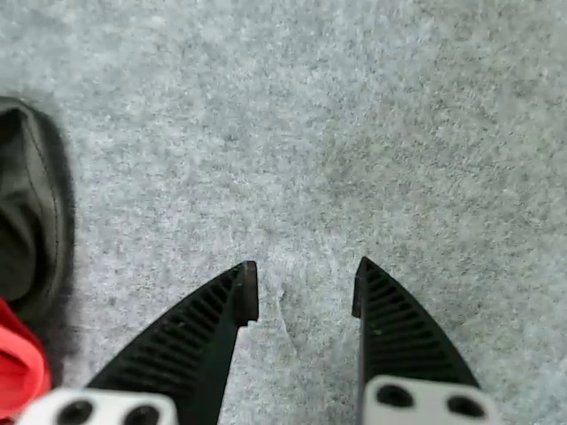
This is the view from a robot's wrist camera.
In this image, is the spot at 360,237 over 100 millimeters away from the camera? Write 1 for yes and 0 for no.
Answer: 1
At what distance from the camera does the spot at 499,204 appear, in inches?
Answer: approx. 6.5 inches
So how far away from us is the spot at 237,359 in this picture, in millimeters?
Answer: approx. 180 millimeters
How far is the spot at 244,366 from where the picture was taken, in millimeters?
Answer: approx. 180 millimeters
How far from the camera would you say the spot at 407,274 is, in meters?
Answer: approx. 0.172 meters
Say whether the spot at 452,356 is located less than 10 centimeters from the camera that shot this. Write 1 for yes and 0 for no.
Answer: 1
